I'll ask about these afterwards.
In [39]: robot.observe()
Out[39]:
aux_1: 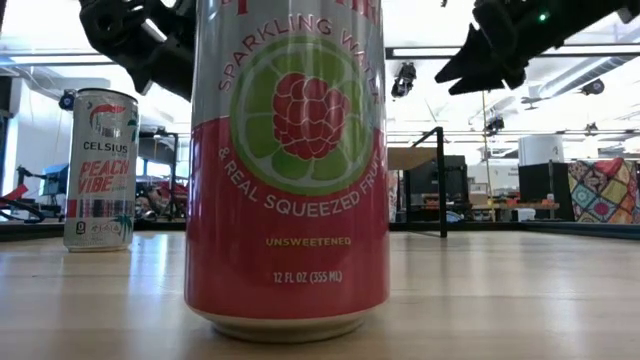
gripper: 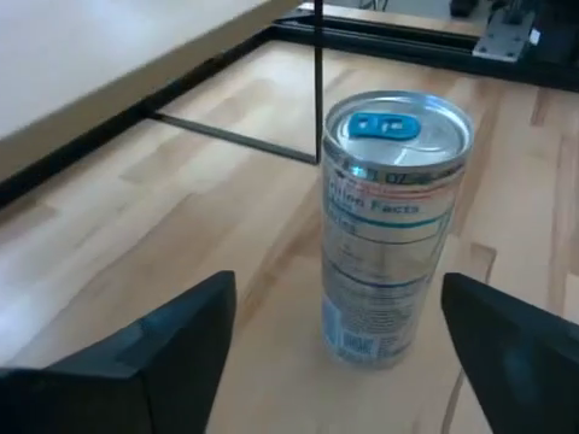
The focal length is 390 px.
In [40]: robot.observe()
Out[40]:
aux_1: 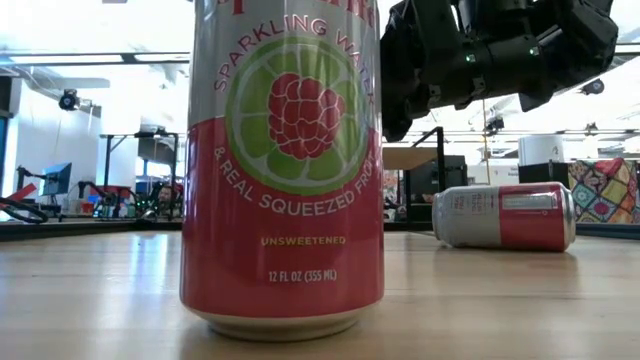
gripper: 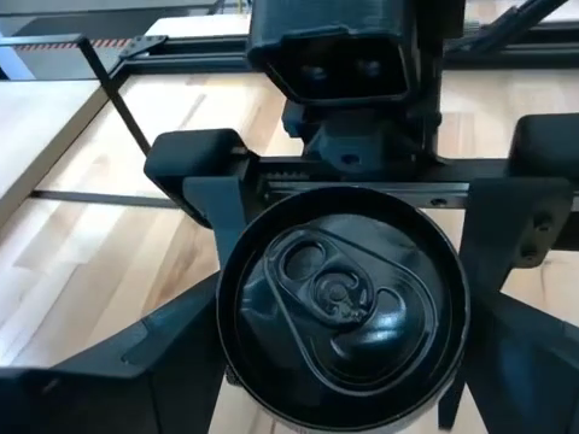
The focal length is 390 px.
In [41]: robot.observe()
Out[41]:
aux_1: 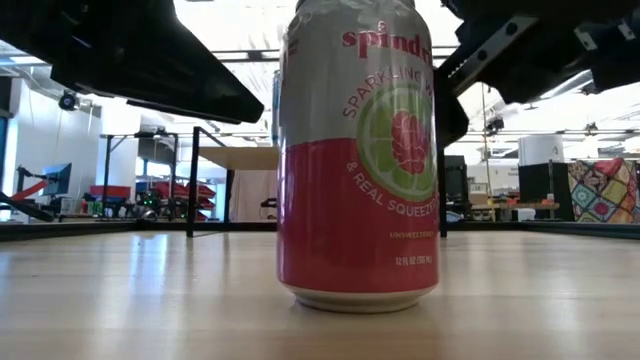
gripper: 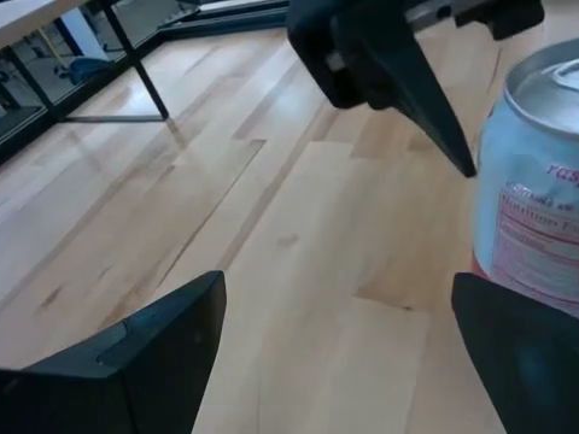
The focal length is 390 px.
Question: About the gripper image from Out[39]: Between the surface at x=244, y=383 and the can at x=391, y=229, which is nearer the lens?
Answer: The can at x=391, y=229

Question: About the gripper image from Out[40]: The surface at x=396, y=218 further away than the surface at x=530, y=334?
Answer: Yes

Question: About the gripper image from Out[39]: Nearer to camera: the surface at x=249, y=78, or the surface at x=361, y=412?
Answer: The surface at x=361, y=412

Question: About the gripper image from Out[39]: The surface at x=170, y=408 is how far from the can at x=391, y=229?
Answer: 0.097m

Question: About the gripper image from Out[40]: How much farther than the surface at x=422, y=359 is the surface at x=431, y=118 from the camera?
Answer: 0.068m

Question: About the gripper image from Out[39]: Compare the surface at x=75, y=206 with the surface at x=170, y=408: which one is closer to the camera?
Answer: The surface at x=170, y=408

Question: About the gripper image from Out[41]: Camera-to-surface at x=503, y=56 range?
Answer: 0.360m

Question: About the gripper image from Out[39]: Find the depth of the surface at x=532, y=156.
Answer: 0.340m

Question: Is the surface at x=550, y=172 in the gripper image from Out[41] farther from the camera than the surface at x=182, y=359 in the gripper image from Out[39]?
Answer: Yes

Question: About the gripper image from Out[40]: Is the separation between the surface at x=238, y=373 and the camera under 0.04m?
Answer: No

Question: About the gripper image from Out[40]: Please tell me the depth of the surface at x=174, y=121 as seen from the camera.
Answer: 0.515m

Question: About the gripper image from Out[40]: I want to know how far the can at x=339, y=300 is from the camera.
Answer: 0.088m

